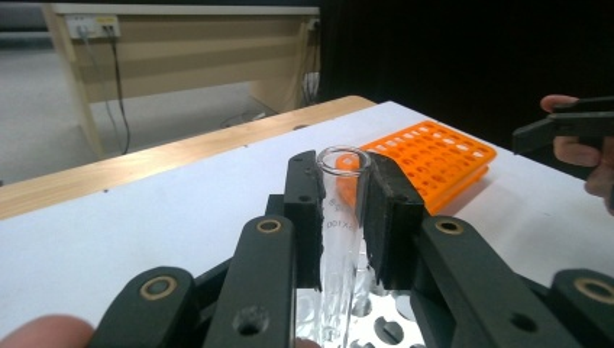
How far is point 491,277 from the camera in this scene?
58 millimetres

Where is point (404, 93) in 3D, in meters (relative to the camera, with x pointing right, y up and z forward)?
(0.434, 0.357, 1.391)

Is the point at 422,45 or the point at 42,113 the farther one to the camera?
the point at 42,113

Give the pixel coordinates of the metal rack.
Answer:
(377,326)

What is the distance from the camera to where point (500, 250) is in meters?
0.362

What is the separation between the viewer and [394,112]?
2.233ft

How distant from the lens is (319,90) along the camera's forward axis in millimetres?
1677

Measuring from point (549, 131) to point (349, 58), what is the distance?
1.338 meters

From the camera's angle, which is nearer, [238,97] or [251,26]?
[251,26]

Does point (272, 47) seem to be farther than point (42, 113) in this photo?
No

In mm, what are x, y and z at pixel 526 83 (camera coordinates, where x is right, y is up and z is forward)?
(710, 293, 1006)

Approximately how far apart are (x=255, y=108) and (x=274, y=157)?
1852 mm

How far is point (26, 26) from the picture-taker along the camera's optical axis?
2890 millimetres

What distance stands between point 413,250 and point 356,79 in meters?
1.572

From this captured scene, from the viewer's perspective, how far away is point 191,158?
0.485m

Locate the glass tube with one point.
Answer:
(341,239)

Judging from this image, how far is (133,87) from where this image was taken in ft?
4.708

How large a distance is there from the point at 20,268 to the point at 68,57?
4.277ft

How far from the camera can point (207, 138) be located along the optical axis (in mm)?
545
